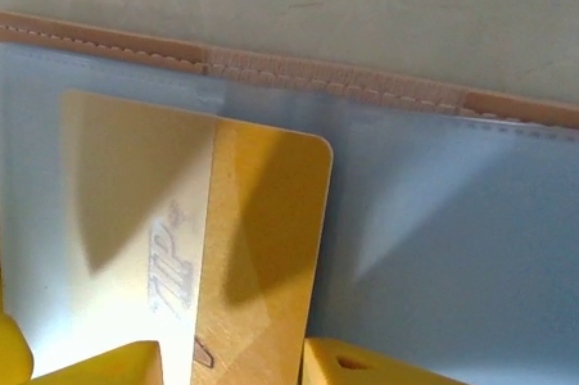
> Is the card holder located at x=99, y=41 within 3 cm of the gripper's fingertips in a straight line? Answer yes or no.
No.
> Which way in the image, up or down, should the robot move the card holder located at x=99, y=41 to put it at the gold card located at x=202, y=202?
Down.
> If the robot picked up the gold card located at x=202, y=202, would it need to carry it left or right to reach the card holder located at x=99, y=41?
Left.
